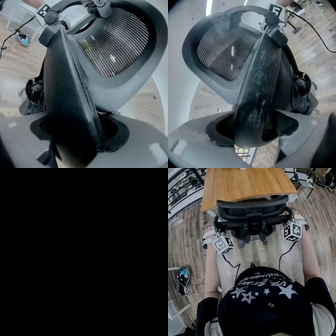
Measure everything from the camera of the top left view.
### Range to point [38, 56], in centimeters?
Around 111.1 cm.

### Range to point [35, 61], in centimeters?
Around 99.2 cm.

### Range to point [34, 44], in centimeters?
Around 108.1 cm.

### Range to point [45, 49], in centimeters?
Around 142.1 cm.

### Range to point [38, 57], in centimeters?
Around 108.9 cm.

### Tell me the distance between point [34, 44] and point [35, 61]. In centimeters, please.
I get 73.4 cm.

